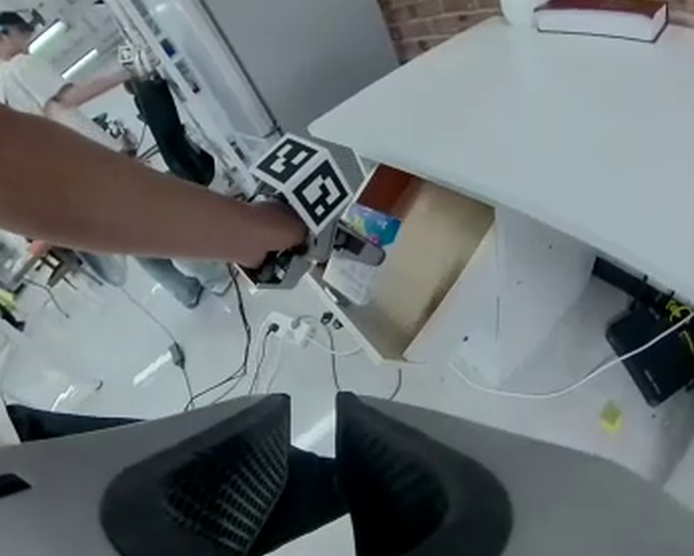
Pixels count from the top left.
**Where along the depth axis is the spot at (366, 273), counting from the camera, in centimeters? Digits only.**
42

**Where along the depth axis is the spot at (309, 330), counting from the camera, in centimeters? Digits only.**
127

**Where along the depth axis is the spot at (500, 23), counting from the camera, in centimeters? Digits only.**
55

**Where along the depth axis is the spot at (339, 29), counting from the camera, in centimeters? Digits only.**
76

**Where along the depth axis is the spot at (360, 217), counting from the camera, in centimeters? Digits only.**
43

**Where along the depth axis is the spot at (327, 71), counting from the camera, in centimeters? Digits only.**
82

